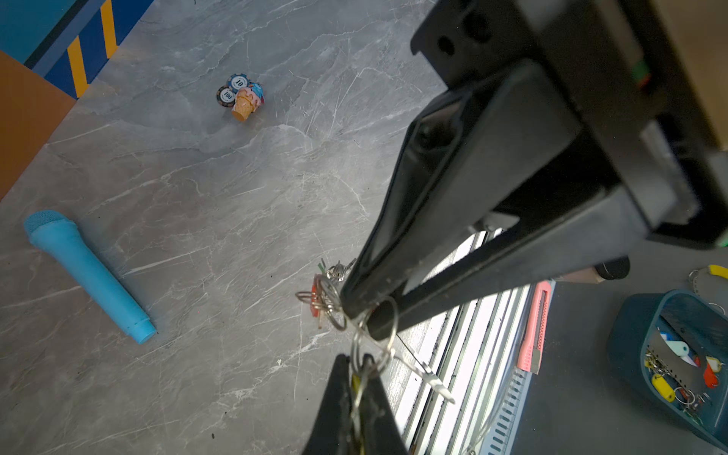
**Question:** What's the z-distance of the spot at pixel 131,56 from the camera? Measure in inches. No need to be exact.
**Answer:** about 18 in

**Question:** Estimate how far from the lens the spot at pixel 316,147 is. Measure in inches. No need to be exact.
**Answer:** about 18 in

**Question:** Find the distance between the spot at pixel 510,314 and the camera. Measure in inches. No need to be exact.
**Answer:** about 17 in

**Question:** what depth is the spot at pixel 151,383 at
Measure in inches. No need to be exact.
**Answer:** about 15 in

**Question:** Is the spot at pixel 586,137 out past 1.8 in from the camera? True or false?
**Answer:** true

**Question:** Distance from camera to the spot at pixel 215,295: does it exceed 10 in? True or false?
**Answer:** true

